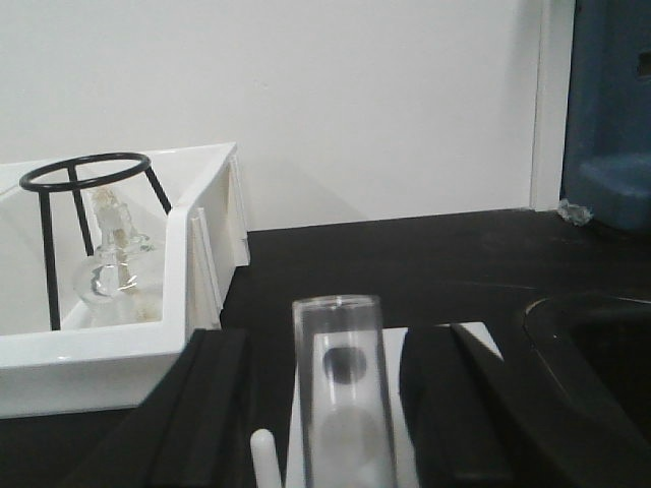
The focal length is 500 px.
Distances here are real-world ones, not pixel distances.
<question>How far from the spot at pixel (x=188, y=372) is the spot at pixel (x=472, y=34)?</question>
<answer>About 46.7 cm apart.</answer>
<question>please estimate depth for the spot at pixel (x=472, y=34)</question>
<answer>The camera is 47.8 cm from the spot at pixel (x=472, y=34).</answer>
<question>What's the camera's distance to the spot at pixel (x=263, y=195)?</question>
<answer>Roughly 54.2 cm.</answer>
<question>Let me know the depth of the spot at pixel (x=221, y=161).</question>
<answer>39.6 cm, roughly.</answer>
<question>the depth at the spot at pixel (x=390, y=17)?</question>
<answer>Its depth is about 47.4 cm.</answer>
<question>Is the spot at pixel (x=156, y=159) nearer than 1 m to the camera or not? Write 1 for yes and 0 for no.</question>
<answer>1</answer>
